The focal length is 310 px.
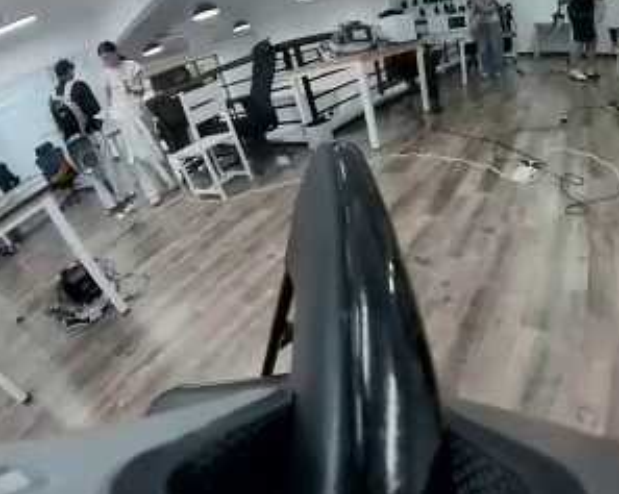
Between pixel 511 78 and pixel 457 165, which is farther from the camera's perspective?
pixel 511 78

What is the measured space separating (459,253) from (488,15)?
479.2 cm

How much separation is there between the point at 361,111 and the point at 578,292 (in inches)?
130.15

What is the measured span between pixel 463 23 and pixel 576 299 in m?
4.86

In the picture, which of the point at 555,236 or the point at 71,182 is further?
the point at 71,182

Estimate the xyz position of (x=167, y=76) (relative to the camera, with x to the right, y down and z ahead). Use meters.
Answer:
(-1.291, -1.499, 2.515)

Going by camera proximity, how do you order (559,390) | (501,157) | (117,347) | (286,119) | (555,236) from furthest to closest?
1. (286,119)
2. (501,157)
3. (117,347)
4. (555,236)
5. (559,390)

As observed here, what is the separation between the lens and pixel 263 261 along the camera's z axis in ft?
5.39

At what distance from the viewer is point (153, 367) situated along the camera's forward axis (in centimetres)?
124.2

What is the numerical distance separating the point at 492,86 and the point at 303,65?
2.70 meters

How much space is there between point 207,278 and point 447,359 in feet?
4.16

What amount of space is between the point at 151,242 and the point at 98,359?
1.11 metres

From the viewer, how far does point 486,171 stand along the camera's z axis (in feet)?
5.63

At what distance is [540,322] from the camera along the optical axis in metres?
0.84

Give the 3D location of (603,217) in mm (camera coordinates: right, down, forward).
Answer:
(1351, -133, 1084)

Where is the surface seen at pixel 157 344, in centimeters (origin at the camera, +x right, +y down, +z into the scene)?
(-69.4, 44.0, 135.0)

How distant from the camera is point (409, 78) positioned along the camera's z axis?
356.0cm

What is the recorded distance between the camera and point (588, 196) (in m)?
1.23

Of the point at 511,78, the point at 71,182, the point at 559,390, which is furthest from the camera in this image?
the point at 71,182

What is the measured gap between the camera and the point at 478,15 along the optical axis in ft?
12.11

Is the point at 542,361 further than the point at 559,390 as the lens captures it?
Yes

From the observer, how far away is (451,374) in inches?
32.83

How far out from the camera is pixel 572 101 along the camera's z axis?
2476 millimetres
